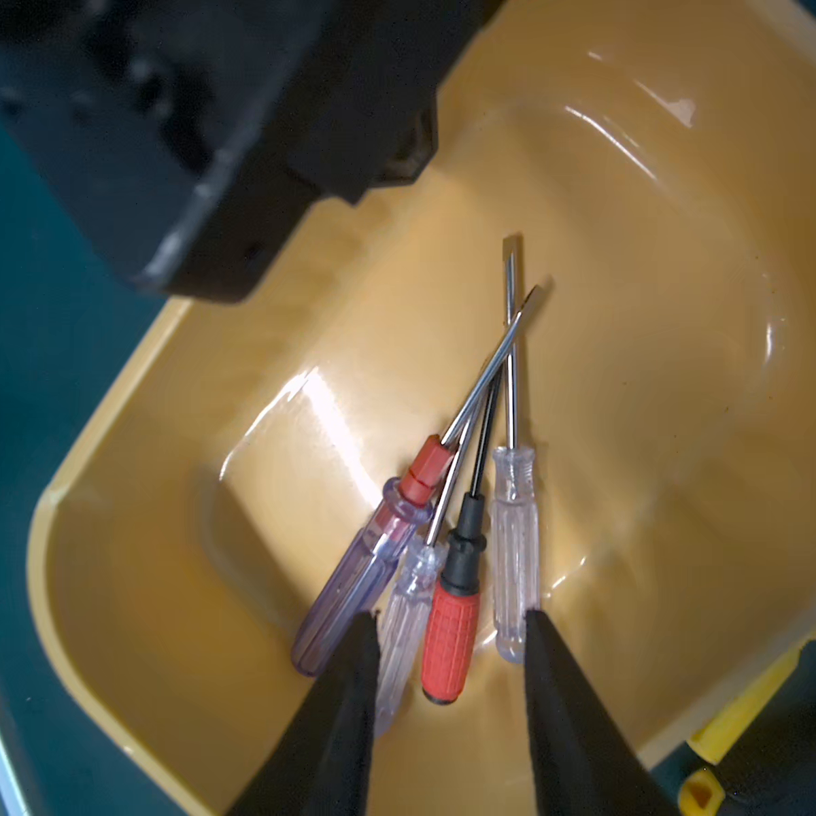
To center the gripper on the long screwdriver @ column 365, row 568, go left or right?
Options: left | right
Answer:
left
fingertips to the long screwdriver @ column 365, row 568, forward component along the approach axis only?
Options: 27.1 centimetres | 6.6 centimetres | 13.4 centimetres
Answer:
6.6 centimetres
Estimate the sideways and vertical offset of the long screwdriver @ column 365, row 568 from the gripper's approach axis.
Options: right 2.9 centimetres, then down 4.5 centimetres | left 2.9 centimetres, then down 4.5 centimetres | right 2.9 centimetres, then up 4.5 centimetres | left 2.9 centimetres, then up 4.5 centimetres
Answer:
left 2.9 centimetres, then down 4.5 centimetres
